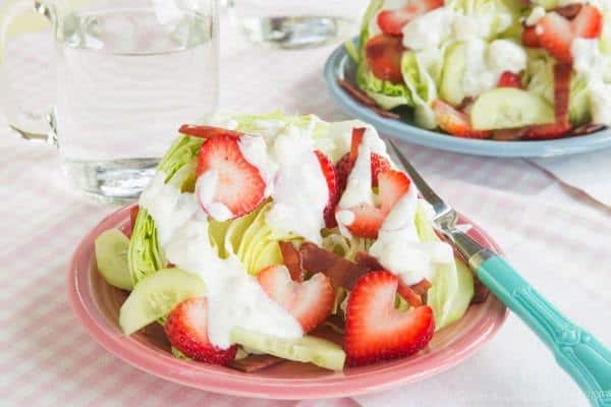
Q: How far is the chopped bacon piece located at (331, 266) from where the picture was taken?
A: 67.8 centimeters from the camera.
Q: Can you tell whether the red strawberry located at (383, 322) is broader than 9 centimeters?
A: No
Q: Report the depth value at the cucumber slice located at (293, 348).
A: The depth is 65.6 centimeters.
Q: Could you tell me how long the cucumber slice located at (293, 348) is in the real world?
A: Probably 4.9 centimeters.
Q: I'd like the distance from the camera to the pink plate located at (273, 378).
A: About 64.2 centimeters from the camera.
